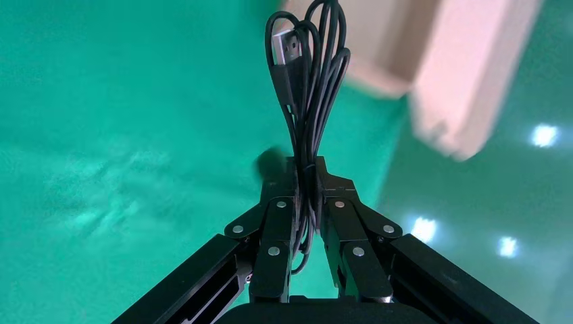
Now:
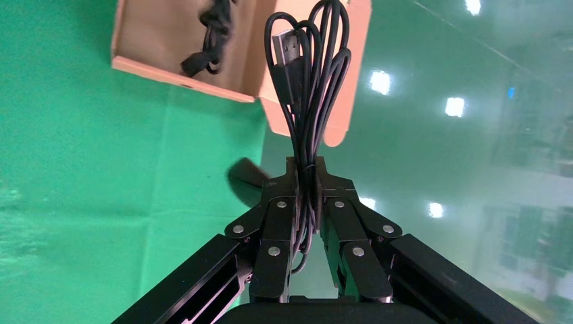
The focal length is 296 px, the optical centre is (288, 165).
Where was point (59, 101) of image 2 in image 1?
[213, 66]
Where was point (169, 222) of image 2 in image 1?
hidden
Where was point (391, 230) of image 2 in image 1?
on the gripper
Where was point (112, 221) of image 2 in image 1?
[237, 199]
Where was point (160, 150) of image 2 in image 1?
hidden
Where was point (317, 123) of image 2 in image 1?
on the gripper
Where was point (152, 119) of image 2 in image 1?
hidden
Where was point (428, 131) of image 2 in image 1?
out of view
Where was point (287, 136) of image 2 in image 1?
[421, 138]
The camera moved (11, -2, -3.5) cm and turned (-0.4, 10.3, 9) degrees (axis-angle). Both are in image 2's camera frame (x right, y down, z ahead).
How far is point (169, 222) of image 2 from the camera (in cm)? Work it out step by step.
Match in image 1: hidden, so can't triangulate
Estimated depth ~ 42.0 cm
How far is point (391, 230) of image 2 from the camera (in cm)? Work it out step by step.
Match in image 1: it moves with the camera, so can't triangulate
Estimated depth ~ 10.0 cm
